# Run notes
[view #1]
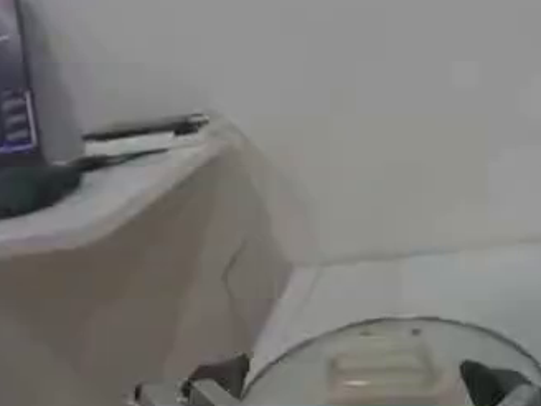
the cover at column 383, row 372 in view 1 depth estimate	0.445 meters
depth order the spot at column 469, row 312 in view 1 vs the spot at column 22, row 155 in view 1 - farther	the spot at column 22, row 155 in view 1
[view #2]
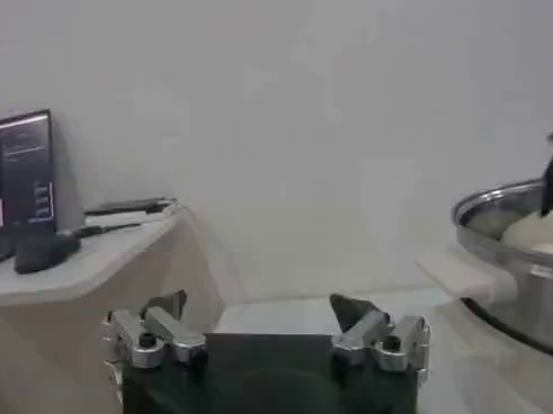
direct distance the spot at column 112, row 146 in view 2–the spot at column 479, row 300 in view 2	0.671 meters
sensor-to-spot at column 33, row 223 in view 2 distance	0.693 meters
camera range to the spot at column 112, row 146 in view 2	0.726 meters
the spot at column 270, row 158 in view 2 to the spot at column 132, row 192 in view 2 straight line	0.294 meters
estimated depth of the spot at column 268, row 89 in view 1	0.730 meters
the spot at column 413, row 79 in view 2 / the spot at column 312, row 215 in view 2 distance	0.288 meters
